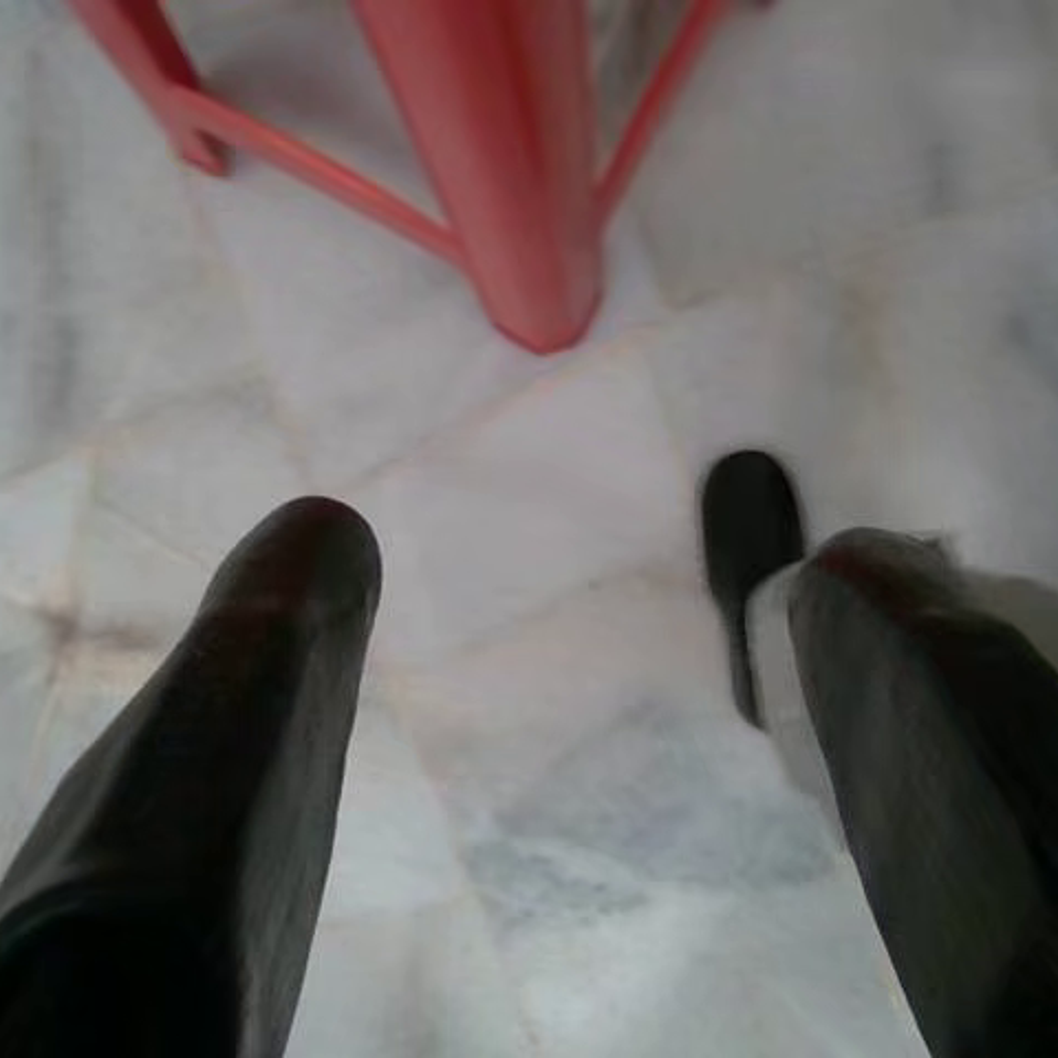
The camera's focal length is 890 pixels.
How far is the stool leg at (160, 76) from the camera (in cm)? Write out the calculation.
Actual size ~ 3.5 cm
Edge pixels: (139, 92), (187, 57)
Size in pixels = sqrt((187 - 139)**2 + (92 - 57)**2) = 59 px
Distance = focal length * actual size / size in pixels = 890 * 3.5 / 59 = 52.8 cm
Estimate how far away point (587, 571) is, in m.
0.628
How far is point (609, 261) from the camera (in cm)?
62.3
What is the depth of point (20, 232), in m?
0.643
